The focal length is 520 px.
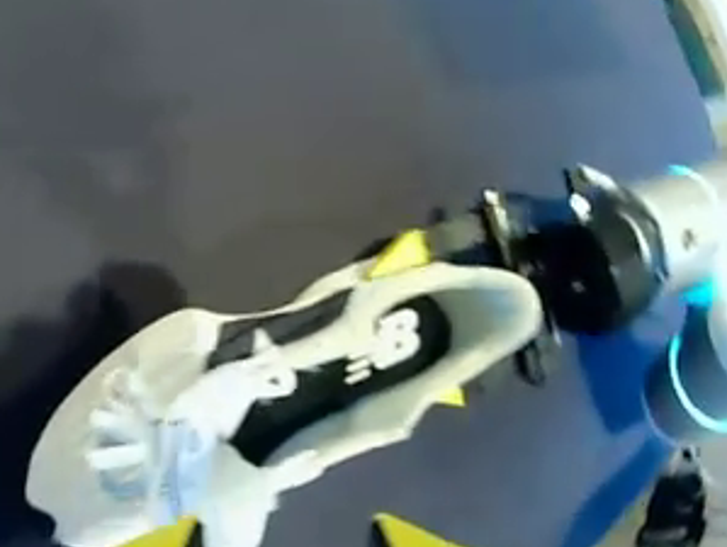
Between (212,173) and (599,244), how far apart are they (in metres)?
0.24

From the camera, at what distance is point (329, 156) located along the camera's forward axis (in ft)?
1.17

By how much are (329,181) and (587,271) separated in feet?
0.59

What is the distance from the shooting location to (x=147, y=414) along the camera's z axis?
21.0 cm

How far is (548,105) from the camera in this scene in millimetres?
492

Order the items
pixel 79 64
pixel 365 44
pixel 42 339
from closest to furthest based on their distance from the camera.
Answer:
pixel 42 339, pixel 79 64, pixel 365 44

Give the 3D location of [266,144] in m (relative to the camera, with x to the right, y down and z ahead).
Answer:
(-0.063, -0.087, 0.332)

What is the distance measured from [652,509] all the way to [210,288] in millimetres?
2350

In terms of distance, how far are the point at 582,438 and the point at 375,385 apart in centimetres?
28.7

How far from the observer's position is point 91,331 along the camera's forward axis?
265 mm

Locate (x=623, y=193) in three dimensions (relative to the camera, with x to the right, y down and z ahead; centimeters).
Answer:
(18.8, -6.0, 33.5)

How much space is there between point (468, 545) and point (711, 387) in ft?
0.79

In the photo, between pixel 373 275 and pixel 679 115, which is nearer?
pixel 373 275

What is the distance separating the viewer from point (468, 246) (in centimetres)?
32.4

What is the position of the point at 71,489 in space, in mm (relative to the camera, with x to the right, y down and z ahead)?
(-136, 101, 198)

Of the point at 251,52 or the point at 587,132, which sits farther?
the point at 587,132

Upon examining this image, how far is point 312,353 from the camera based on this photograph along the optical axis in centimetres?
23.2

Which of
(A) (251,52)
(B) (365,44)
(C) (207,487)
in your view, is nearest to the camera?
(C) (207,487)

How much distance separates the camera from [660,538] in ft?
5.84

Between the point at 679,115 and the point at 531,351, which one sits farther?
the point at 679,115

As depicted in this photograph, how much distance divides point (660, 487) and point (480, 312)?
7.423ft

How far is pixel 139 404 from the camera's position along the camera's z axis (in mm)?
213

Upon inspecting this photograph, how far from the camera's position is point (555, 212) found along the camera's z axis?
47.3cm
